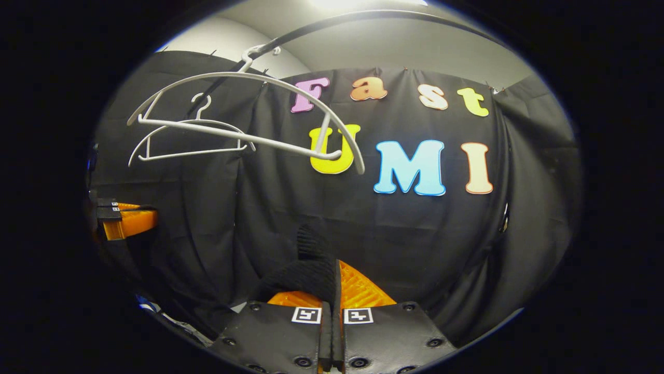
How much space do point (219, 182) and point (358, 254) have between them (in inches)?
38.30

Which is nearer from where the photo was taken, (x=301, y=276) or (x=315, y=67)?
(x=301, y=276)

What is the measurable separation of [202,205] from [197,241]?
0.848 ft

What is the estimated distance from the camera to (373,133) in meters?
0.794

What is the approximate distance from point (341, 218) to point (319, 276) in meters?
0.734

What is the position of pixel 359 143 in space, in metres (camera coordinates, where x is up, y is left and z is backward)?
(0.278, -0.137, -0.814)

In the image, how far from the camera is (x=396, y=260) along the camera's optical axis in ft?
2.286

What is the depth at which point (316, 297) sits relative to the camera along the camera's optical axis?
80 mm

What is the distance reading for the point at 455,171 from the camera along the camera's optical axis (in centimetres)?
63.5

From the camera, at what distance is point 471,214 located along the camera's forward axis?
1.918 feet

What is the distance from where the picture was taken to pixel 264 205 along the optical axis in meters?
0.956

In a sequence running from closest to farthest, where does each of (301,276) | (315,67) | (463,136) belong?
(301,276), (463,136), (315,67)

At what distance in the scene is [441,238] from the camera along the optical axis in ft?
2.078

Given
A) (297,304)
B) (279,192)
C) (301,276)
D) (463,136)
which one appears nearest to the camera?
(297,304)

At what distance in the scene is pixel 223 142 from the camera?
92.8cm

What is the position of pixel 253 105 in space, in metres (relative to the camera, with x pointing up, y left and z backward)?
(0.722, 0.592, -0.986)

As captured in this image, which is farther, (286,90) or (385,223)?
(286,90)

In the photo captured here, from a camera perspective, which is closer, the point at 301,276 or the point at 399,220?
the point at 301,276

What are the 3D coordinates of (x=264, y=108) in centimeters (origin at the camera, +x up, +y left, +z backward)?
(66.8, 49.0, -98.5)

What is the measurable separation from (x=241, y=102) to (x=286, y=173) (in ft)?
2.334

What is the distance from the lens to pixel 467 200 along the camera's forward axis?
1.965 ft

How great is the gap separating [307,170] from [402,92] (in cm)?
77.9

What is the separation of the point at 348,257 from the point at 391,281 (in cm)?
27.0
